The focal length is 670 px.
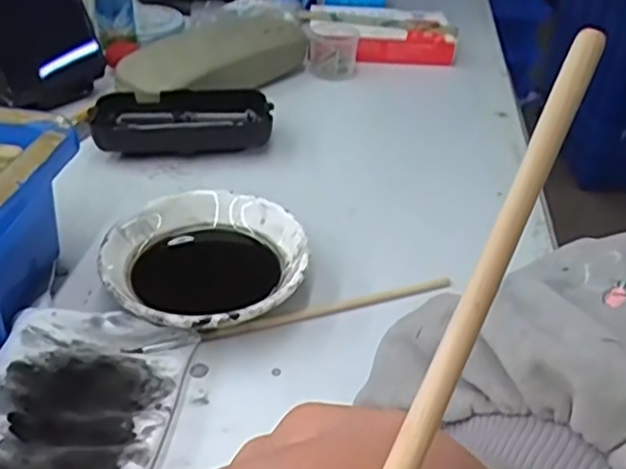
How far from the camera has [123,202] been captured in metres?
0.385

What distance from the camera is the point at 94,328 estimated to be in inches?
11.28

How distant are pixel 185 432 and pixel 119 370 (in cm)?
3.8

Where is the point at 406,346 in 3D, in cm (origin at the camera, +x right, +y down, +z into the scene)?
(3.1, 3.7, 22.1)

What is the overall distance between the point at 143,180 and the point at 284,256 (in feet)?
0.407

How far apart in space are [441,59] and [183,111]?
0.739 feet

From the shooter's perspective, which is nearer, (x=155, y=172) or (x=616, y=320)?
(x=616, y=320)

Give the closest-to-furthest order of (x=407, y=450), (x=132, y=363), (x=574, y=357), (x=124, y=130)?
(x=407, y=450) < (x=574, y=357) < (x=132, y=363) < (x=124, y=130)

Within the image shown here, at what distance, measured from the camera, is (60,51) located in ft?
1.526

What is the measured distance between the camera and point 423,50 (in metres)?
0.557

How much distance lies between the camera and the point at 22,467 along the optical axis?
23.3cm

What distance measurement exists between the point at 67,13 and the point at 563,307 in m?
0.399

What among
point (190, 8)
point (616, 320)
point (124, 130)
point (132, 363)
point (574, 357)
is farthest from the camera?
point (190, 8)

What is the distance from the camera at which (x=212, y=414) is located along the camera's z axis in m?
0.269

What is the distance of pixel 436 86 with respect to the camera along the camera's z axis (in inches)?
22.28

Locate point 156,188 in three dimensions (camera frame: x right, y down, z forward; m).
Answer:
(-0.093, -0.027, 0.396)

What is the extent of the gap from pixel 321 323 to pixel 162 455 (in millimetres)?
93

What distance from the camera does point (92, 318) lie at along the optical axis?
287mm

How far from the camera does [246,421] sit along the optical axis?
0.879 feet

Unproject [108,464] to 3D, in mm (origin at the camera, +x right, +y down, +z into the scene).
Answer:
(-73, 82, 239)

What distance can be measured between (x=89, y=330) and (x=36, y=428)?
0.163 ft

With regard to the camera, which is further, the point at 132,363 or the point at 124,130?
the point at 124,130

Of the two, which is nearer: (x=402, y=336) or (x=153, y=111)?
(x=402, y=336)
